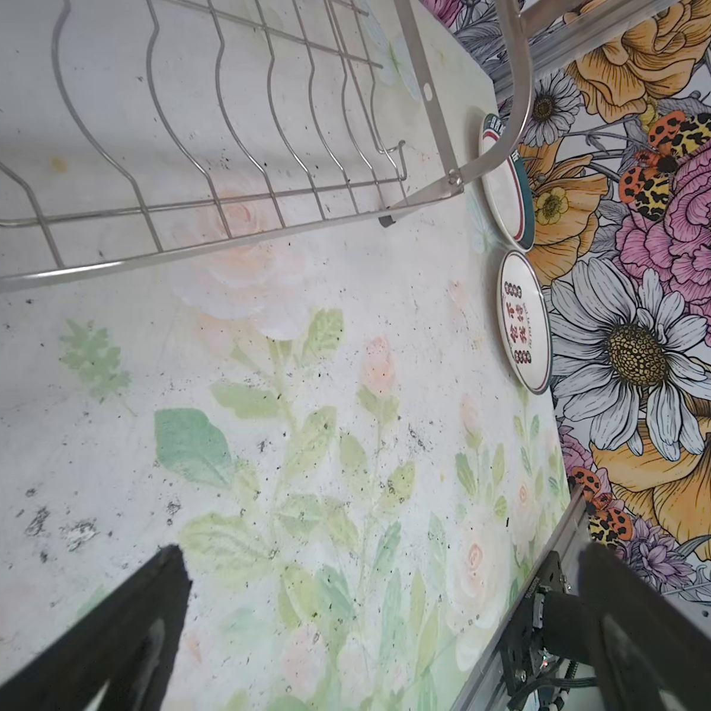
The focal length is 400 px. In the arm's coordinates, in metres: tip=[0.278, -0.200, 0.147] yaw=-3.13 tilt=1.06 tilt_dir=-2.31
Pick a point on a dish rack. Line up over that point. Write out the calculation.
Dish rack: pixel (199, 166)
Spot straight below the gripper: (145, 509)
Offset right in the image: about 0.007 m
Offset up in the image: about 0.173 m
Image right, in the arm's axes = (cos(yaw), sin(yaw)) = (cos(-3.13), sin(-3.13)) = (-1.000, -0.012)
Image up, in the arm's axes = (-sin(yaw), cos(yaw)) = (0.012, -1.000)
Move = offset right * image right + offset up * image up = 0.007 * (-1.000, -0.012) + 0.173 * (0.012, -1.000) = (-0.005, -0.173) m
Goal = tip + move = (0.278, -0.200) + (-0.005, -0.173) = (0.273, -0.373) m
Length of the move = sqrt((-0.005)^2 + (-0.173)^2) = 0.173 m
Already lined up (within 0.02 m)? 0.173 >= 0.02, so no
